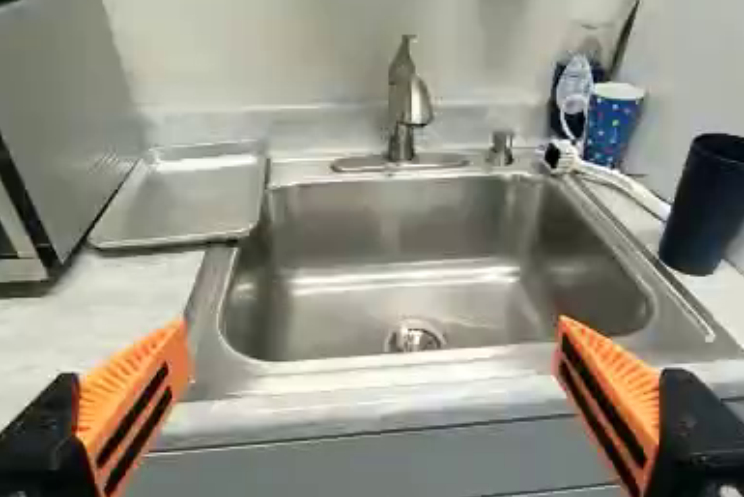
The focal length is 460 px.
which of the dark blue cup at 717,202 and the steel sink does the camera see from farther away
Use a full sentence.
For the dark blue cup at 717,202 versus the steel sink, the deeper object is the steel sink.

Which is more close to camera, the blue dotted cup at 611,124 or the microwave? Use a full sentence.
In the comparison between the blue dotted cup at 611,124 and the microwave, the closer to the camera is the microwave.

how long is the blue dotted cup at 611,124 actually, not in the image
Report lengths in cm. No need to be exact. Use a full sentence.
The overall length of the blue dotted cup at 611,124 works out to 14cm.

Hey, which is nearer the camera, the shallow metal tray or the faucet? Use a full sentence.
Of the shallow metal tray and the faucet, the shallower in depth is the faucet.

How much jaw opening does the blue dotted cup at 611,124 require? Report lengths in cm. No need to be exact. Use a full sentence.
The blue dotted cup at 611,124 has a width of 8cm.

